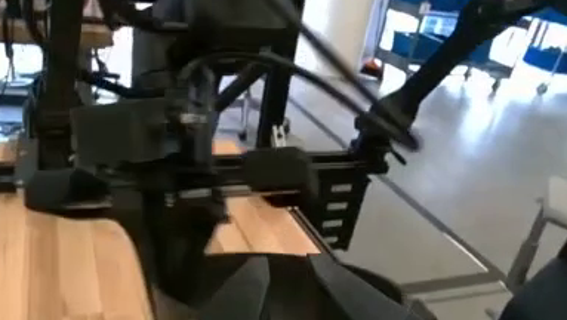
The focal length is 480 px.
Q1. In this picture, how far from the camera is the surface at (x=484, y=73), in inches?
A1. about 232.5 in

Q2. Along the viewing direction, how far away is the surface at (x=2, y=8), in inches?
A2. about 76.0 in

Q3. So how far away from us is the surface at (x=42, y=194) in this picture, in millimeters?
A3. about 298 mm

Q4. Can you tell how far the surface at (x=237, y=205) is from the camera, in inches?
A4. about 32.0 in

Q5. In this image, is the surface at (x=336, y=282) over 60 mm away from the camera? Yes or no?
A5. yes

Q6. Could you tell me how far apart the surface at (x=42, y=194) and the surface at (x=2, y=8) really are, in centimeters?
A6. about 203.1 cm

